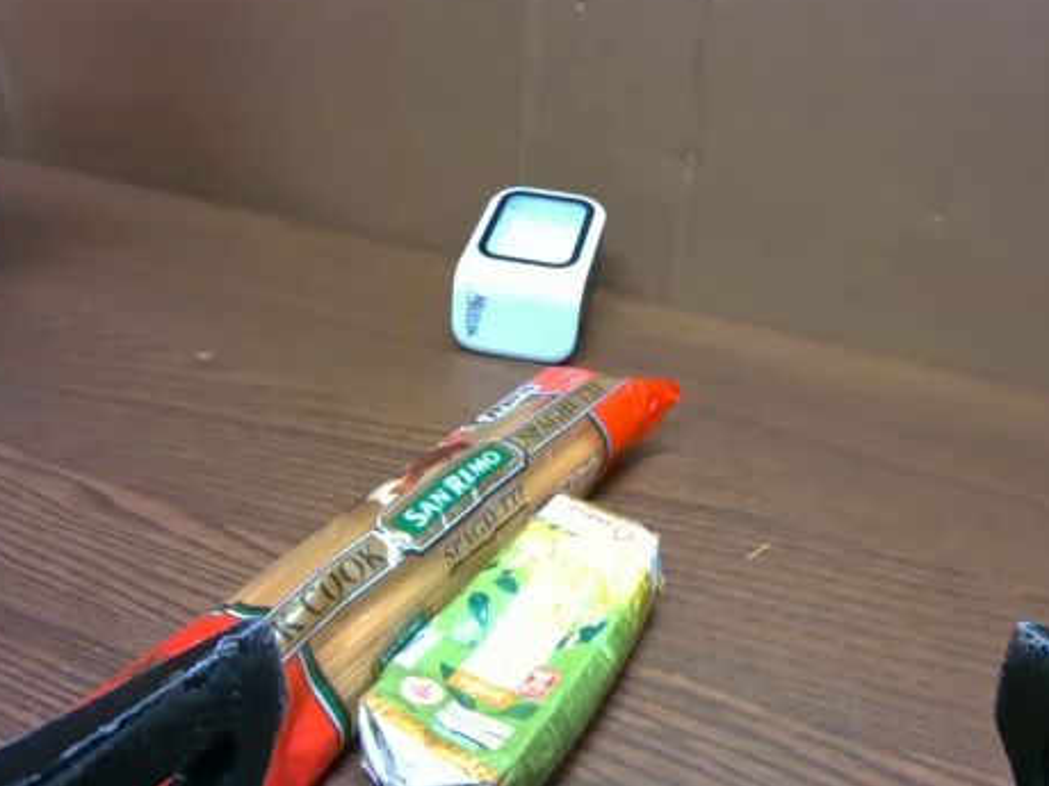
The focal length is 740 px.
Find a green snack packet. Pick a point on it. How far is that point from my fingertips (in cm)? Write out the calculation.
Where the fingertips would meet: at (635, 662), depth: about 9.5 cm
Green snack packet: at (477, 705), depth: about 24.3 cm
Forward = object depth - fingertip depth = 24.3 - 9.5 = 14.8 cm
Right of the fingertips: about -5.2 cm
Down from the fingertips: about 6.9 cm
Straight-line distance = sqrt(forward^2 + right^2 + down^2) = sqrt(14.8^2 + (-5.2)^2 + 6.9^2) = 17.1 cm
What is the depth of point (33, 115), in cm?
78.8
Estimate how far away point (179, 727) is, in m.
0.075
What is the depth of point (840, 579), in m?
0.360
